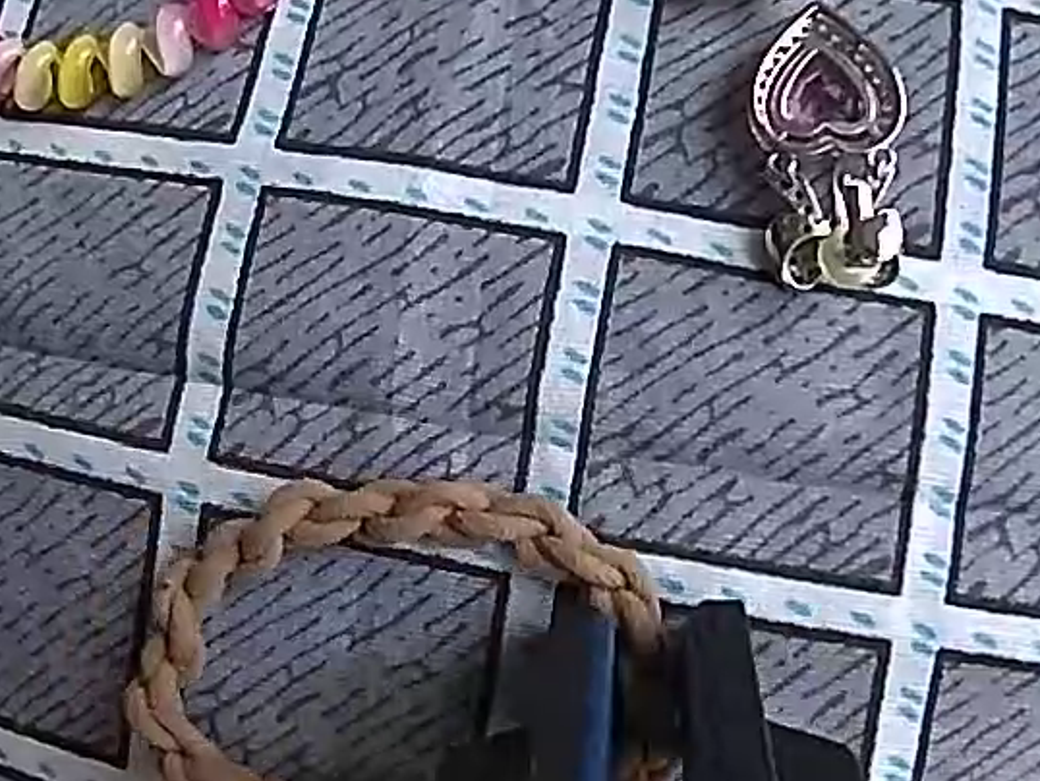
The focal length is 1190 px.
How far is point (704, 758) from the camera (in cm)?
9.7
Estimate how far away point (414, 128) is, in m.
0.15
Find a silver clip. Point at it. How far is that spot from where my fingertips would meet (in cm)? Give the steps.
Where the fingertips would meet: at (645, 673), depth ~ 12.9 cm
Silver clip: at (822, 86), depth ~ 14.4 cm
Forward = object depth - fingertip depth = 14.4 - 12.9 = 1.5 cm
Right of the fingertips ~ 2.2 cm
Down from the fingertips ~ -6.9 cm
Total distance = sqrt(forward**2 + right**2 + down**2) = sqrt(1.5**2 + 2.2**2 + (-6.9)**2) = 7.4 cm
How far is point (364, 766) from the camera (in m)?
0.13
